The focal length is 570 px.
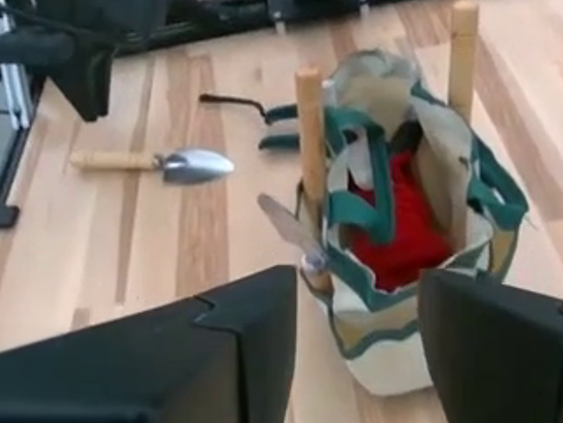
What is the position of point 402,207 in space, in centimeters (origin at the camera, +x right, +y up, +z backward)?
(8.8, 0.3, -41.0)

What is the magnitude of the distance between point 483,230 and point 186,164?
0.34 m

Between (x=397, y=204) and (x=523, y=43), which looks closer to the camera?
(x=397, y=204)

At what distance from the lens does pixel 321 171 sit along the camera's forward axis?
365mm

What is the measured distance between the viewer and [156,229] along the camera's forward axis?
529 millimetres

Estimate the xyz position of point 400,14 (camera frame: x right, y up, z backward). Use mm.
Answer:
(147, 241, -688)

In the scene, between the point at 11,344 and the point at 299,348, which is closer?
the point at 299,348

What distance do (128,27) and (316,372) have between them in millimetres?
312

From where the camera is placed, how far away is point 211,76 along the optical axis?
67.1 centimetres

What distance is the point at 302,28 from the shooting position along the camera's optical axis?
70.3 centimetres

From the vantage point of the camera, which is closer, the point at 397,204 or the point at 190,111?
the point at 397,204

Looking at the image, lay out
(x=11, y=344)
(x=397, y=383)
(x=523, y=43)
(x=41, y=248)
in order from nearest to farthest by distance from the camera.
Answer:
(x=397, y=383) → (x=11, y=344) → (x=41, y=248) → (x=523, y=43)

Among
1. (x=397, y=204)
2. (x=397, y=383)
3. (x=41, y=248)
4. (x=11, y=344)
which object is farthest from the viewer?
(x=41, y=248)

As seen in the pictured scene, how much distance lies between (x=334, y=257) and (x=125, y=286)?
0.25 metres

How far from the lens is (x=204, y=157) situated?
22.52 inches

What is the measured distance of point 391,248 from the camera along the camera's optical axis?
39.4cm

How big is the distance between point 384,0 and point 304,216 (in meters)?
0.45

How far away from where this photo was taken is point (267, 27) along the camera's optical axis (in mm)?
717

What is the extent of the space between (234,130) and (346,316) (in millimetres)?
330

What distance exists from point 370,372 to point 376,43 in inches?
17.11

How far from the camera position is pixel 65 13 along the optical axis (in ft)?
1.50

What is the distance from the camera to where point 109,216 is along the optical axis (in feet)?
1.80

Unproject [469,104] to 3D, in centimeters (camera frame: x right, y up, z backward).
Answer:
(12.8, 7.3, -38.0)
